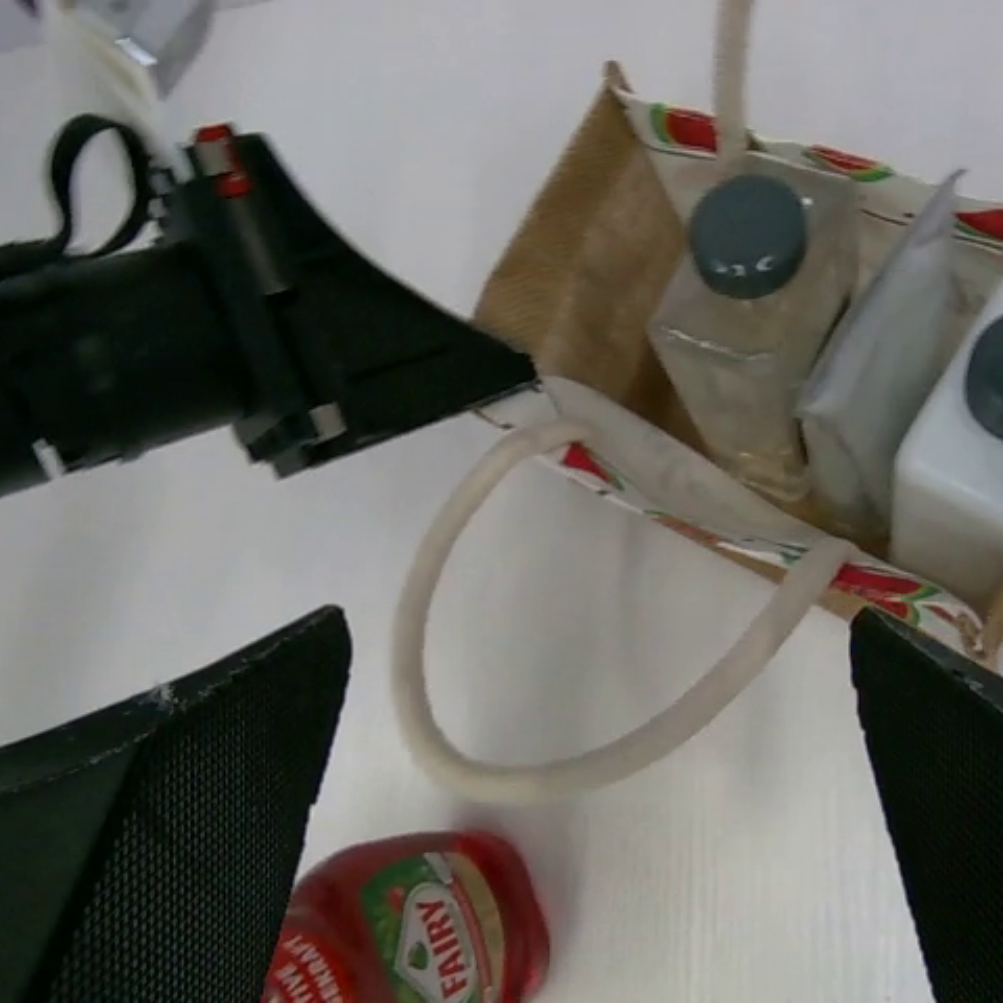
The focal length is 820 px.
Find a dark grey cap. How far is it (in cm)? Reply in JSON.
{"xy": [749, 224], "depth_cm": 24.3}
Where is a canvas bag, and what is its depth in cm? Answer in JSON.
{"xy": [577, 283], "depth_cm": 32.1}
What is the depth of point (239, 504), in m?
0.49
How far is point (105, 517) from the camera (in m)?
0.51
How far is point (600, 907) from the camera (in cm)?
37.4
